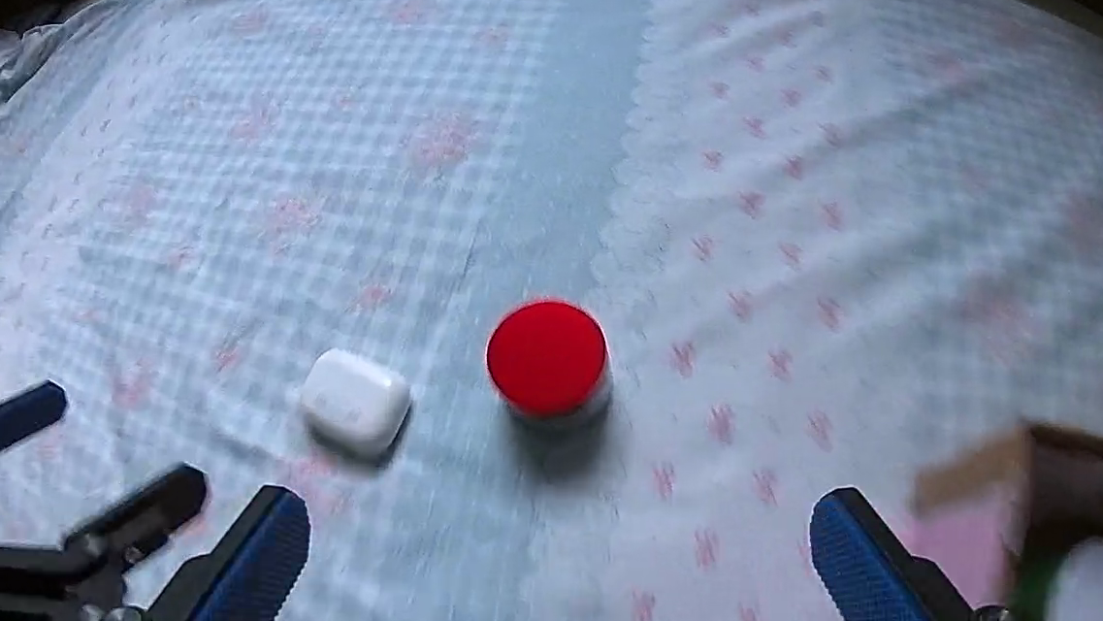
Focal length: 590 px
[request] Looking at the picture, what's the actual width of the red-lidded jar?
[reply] ~54 mm.
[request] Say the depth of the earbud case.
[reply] ~282 mm.
